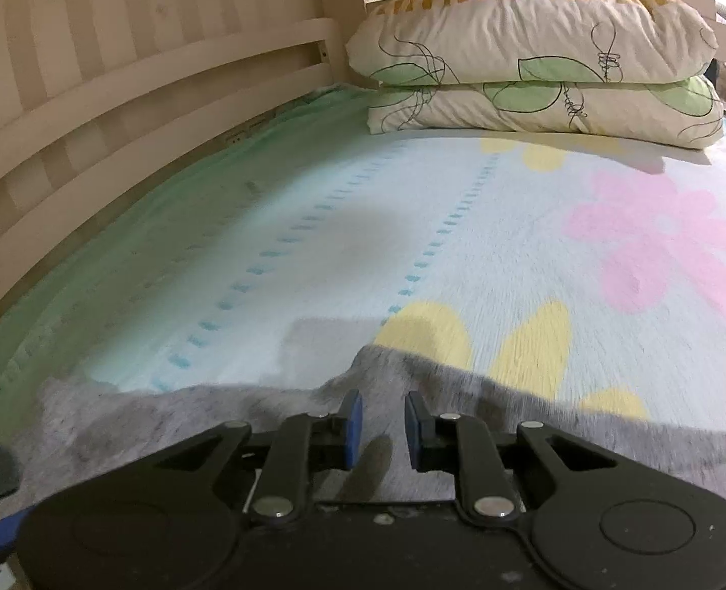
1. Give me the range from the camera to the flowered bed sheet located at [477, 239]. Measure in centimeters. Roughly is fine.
~33cm
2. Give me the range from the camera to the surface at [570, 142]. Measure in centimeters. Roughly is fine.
~47cm
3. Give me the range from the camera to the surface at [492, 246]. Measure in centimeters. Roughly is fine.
~32cm
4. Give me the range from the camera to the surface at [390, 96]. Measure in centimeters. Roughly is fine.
~60cm
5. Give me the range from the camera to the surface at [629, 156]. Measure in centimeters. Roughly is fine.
~42cm
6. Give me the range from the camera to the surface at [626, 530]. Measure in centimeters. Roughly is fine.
~4cm
